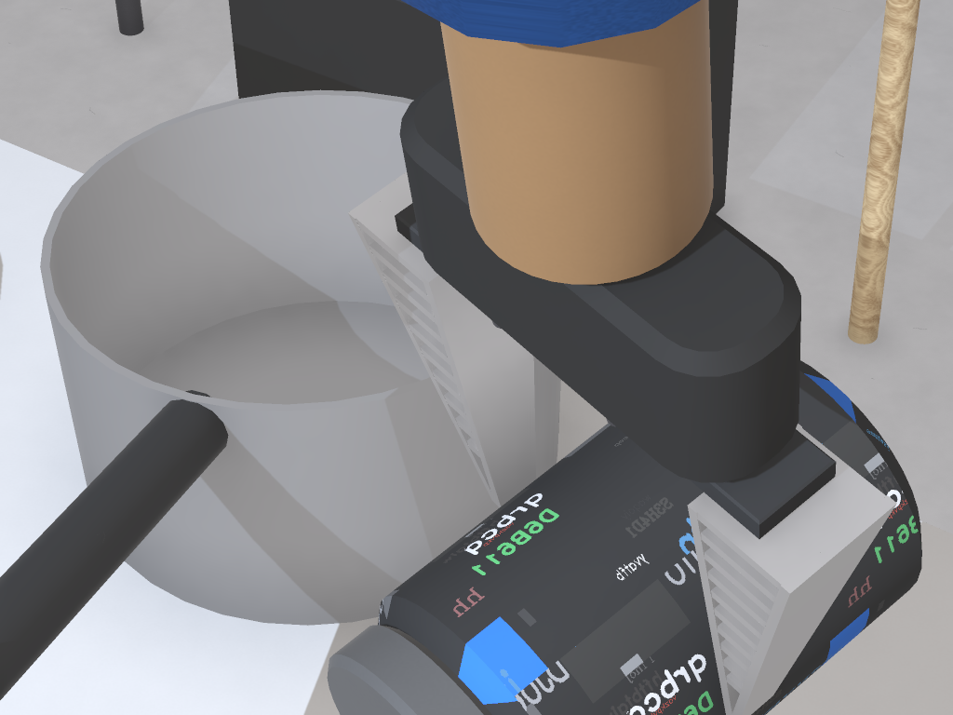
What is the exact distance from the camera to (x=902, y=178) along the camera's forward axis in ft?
7.59

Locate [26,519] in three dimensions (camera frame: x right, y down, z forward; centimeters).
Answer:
(-15.3, 5.5, 76.6)

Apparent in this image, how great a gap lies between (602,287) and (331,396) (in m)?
0.41

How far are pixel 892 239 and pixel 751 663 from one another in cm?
181.6

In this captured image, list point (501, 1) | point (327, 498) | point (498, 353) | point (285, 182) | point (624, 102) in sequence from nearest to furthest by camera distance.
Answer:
point (501, 1)
point (624, 102)
point (498, 353)
point (327, 498)
point (285, 182)

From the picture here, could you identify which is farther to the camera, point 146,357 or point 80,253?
point 146,357

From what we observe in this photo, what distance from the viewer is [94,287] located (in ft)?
2.54

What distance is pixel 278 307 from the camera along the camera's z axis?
845 mm

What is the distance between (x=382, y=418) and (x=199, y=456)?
56 millimetres

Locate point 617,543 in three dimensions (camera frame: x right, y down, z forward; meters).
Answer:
(0.031, 0.041, 0.501)

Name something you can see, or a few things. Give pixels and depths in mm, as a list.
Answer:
- pot [251, 315]: 842 mm

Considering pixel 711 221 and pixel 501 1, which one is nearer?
pixel 501 1

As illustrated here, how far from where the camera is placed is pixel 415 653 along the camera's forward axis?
49.4 centimetres

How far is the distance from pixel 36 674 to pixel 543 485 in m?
0.25

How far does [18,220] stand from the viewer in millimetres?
896

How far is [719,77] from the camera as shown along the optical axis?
2.15 m

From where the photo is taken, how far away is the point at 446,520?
0.71 meters

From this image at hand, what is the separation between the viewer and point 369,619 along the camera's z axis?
2.389 ft
